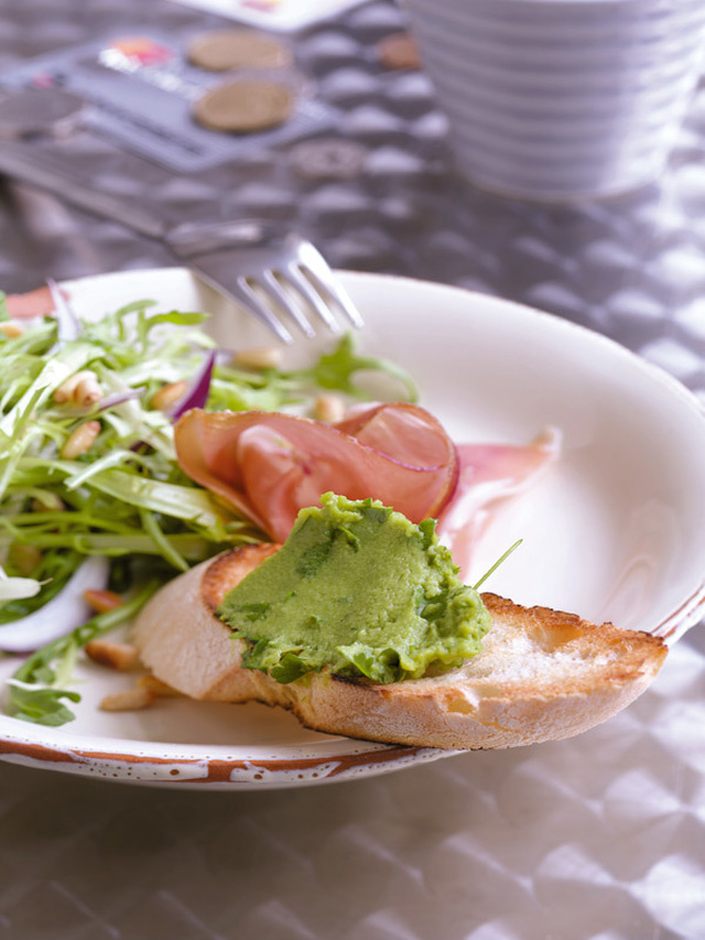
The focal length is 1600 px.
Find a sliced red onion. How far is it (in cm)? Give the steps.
Location: (196, 388)
Edge pixels: (175, 420), (216, 354)
Apparent size = sqrt((216 - 175)^2 + (420 - 354)^2) = 78 px
Real size ≈ 2.3 cm
Depth = focal length * real size / apparent size = 1600 * 2.3 / 78 = 47.2 cm
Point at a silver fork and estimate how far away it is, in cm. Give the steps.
Location: (266, 274)
Edge pixels: (173, 228), (362, 323)
Apparent size = sqrt((362 - 173)^2 + (323 - 228)^2) = 212 px
Real size ≈ 7.0 cm
Depth = focal length * real size / apparent size = 1600 * 7.0 / 212 = 52.8 cm
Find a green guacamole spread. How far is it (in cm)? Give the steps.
Location: (357, 598)
Edge pixels: (223, 601), (478, 598)
Apparent size = sqrt((478 - 223)^2 + (601 - 598)^2) = 255 px
Real size ≈ 5.9 cm
Depth = focal length * real size / apparent size = 1600 * 5.9 / 255 = 37.0 cm
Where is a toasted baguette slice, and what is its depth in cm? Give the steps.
Location: (423, 712)
Edge pixels: (137, 646), (639, 690)
Apparent size = sqrt((639 - 137)^2 + (690 - 646)^2) = 504 px
Real size ≈ 11.5 cm
Depth = focal length * real size / apparent size = 1600 * 11.5 / 504 = 36.5 cm
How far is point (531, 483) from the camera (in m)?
0.459
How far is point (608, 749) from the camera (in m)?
0.416
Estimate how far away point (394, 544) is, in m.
0.370
